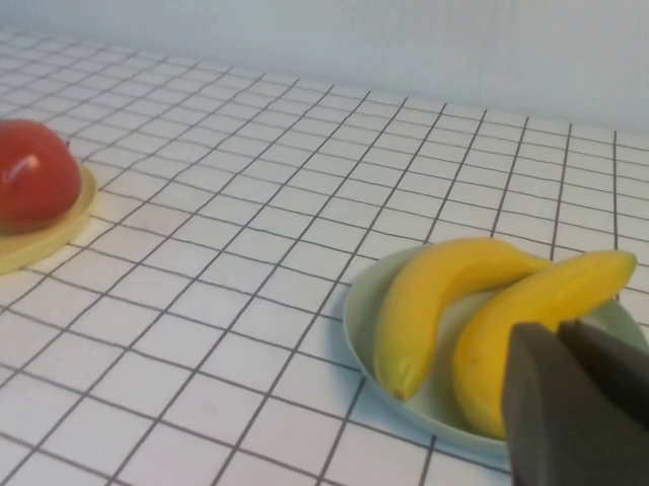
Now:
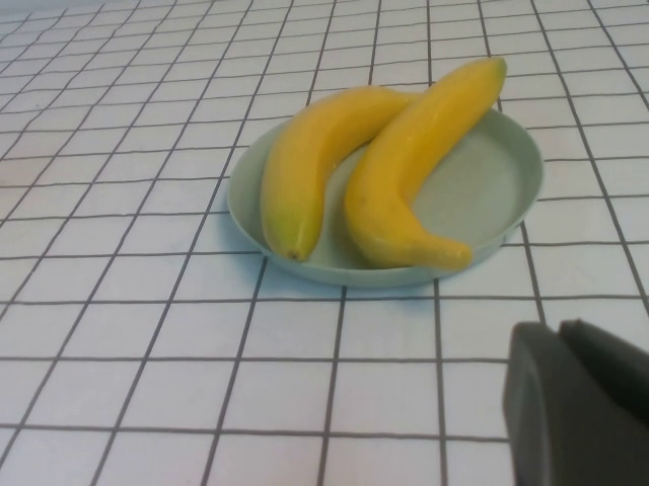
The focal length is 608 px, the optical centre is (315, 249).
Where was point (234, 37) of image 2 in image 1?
[375, 143]
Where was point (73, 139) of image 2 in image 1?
[213, 201]
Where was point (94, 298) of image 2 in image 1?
[202, 368]
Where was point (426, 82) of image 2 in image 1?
[549, 244]
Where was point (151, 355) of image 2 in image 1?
[242, 446]
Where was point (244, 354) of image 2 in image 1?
[327, 475]
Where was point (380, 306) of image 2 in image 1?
[465, 469]
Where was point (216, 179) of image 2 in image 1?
[332, 282]
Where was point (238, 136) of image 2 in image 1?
[360, 244]
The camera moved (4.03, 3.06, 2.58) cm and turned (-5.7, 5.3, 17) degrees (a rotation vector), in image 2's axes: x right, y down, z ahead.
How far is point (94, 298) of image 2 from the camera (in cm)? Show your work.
Same point in image 1: (202, 368)
Lens distortion: small
With the camera's turn undone = (202, 368) rotated by (5.7, -5.3, -17) degrees = (177, 345)
Disparity in x = 177 - 94 = 83 px
Pixels from centre = 177 - 315 = -138 px
Depth = (focal length × move right - pixels from centre × move ahead) / disparity = (608 × 4.03 - (-138) × 2.58) / 83 = (2450.24 - (-356.04)) / 83 = 2806.28 / 83 = 33.8 cm
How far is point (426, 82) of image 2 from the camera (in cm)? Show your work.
Same point in image 1: (549, 244)
Lens distortion: small
With the camera's turn undone = (549, 244) rotated by (5.7, -5.3, -17) degrees = (469, 126)
Disparity in y = 126 - 82 = 44 px
Pixels from centre = 126 - 249 = -123 px
Depth = (focal length × move down - pixels from centre × move ahead) / disparity = (608 × 3.06 - (-123) × 2.58) / 44 = (1860.48 - (-317.34)) / 44 = 2177.82 / 44 = 49.5 cm
